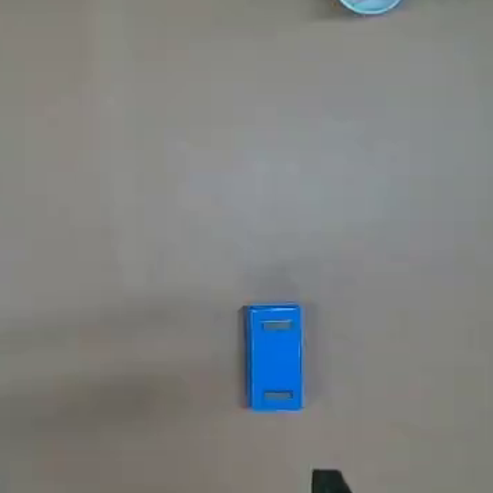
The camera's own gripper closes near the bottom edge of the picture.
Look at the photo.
the blue eraser @ (274, 325) distance from fingertips:
39.4 centimetres
